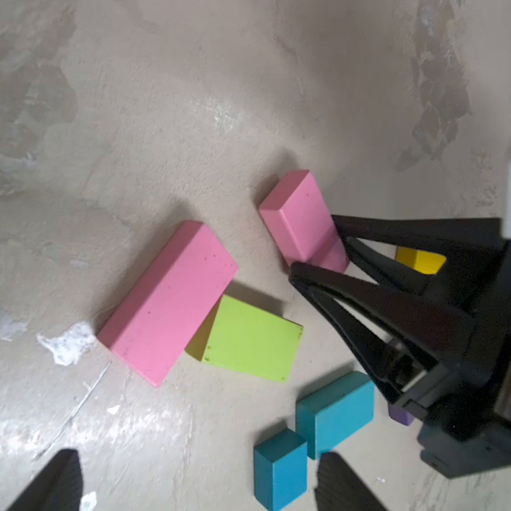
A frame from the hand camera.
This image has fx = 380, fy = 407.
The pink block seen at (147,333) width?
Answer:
Probably around 3.0 cm.
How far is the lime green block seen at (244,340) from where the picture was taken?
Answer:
That's 16.9 cm.
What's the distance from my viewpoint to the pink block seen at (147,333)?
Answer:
I'd say 14.1 cm.
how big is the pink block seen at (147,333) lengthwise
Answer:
It's about 5.7 cm long.
